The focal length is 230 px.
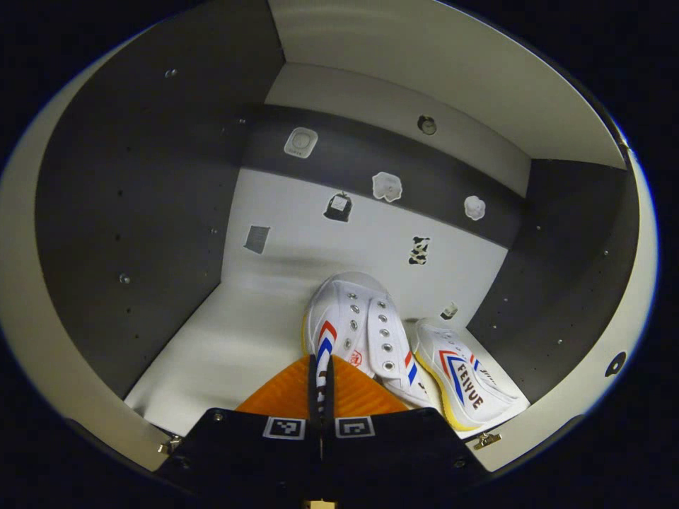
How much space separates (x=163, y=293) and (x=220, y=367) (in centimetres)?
10.2

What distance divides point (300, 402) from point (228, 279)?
11.74 inches

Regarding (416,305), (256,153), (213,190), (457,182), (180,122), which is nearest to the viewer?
(180,122)

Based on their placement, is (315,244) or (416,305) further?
(416,305)

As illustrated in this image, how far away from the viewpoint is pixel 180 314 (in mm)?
198

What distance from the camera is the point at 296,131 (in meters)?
0.26

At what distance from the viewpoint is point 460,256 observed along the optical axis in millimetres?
353

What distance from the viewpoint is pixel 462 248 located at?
1.142ft

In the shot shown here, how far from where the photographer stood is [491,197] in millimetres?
318

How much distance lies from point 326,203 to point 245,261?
0.16m

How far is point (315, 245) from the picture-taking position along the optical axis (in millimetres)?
322

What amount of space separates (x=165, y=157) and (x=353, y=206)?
0.24 meters

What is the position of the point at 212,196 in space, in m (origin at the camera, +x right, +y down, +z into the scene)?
(-0.139, -0.075, 0.215)

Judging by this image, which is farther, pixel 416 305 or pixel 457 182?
pixel 416 305

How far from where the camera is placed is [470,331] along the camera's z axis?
1.301ft

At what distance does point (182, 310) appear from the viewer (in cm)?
20.3

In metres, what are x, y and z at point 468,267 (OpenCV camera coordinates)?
(0.236, 0.026, 0.364)

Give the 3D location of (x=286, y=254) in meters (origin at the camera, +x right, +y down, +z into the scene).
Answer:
(-0.077, 0.001, 0.323)

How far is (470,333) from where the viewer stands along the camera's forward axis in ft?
1.29

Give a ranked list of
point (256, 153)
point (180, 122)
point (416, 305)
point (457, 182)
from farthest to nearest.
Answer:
point (416, 305), point (457, 182), point (256, 153), point (180, 122)

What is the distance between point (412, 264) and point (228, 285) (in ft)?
0.98

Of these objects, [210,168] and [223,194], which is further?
[223,194]

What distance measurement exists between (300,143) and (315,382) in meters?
0.30
